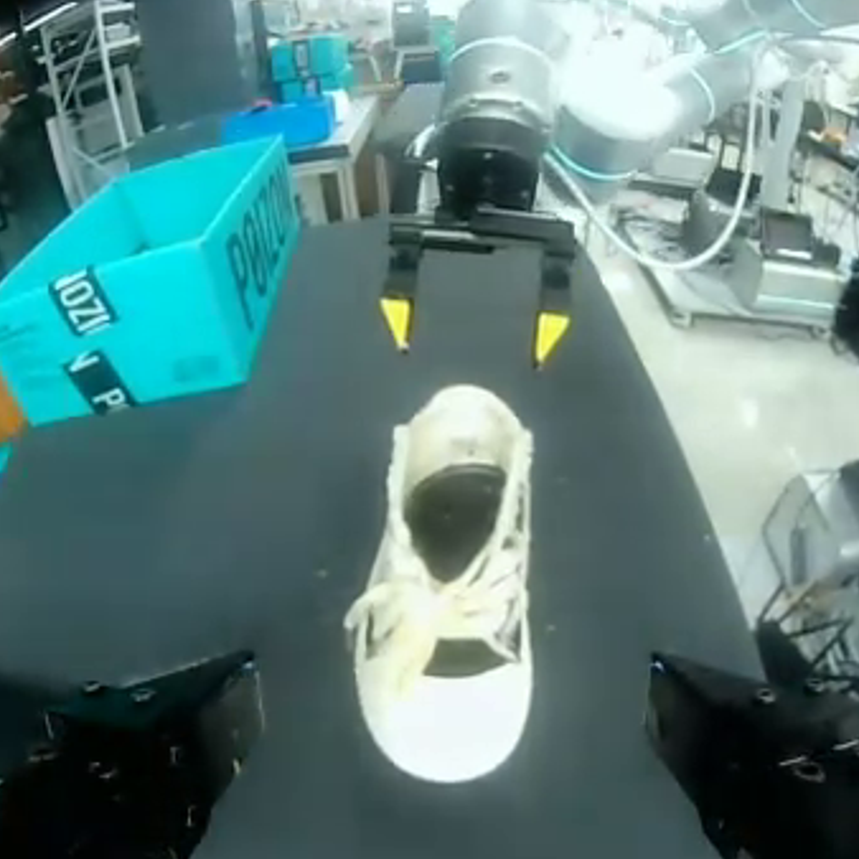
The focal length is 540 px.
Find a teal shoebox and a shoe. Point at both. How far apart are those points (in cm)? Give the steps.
Teal shoebox: pixel (143, 293), depth ≈ 39.0 cm
Shoe: pixel (448, 585), depth ≈ 25.8 cm
Gap in the image plane ≈ 33.8 cm
Depth gap = 39.0 - 25.8 = 13.2 cm
Distance = √(gap in the image plane² + depth gap²) = √(33.8² + 13.2²) = 36.3 cm
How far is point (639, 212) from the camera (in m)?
2.419
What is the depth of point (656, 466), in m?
0.406
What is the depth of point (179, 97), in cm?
123.1
